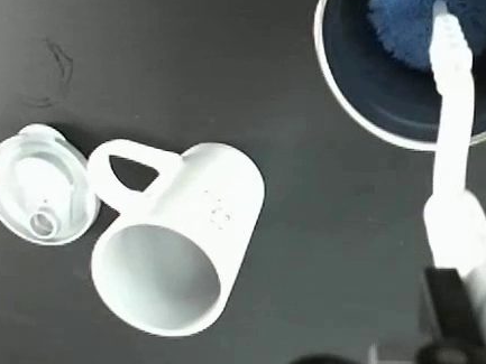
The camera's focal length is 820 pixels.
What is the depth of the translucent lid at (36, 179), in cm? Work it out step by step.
Real size ≈ 8.8 cm
Opposite edges: (8, 138), (76, 239)
Size in pixels = √((76 − 8)² + (239 − 138)²) = 122 px
Depth = focal length × real size ÷ size in pixels = 820 × 8.8 ÷ 122 = 59.1 cm
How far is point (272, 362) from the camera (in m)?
0.686
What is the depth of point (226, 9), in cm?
53.2
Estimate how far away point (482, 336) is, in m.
0.138
